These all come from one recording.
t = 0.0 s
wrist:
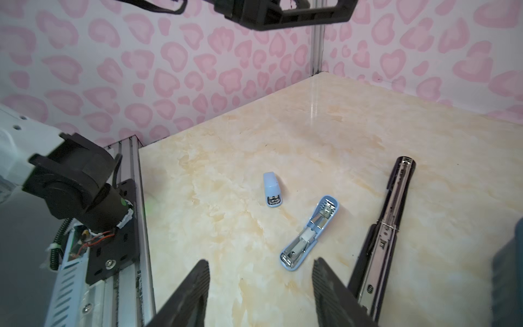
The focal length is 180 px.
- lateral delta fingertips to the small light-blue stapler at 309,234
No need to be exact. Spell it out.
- Right by seventy-two millimetres
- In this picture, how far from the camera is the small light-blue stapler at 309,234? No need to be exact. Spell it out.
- Two hundred fifty-six millimetres
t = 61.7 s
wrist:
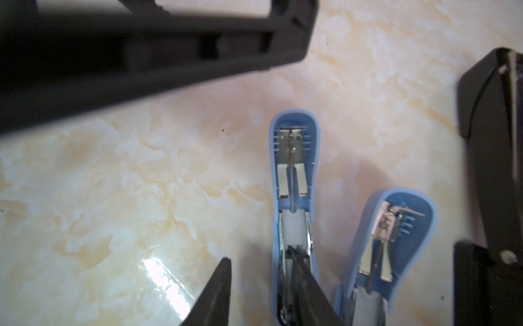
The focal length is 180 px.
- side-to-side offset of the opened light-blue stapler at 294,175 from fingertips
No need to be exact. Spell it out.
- Right by twenty-one millimetres
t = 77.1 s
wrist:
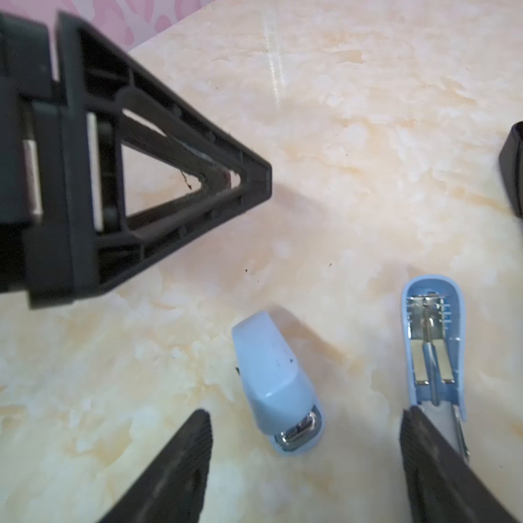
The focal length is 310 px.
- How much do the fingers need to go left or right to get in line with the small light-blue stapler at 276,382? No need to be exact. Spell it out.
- Left by nine millimetres
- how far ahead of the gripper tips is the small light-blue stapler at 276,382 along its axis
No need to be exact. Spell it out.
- Twenty millimetres
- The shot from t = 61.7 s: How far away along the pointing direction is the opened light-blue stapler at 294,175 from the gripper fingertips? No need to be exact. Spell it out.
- Thirty-one millimetres
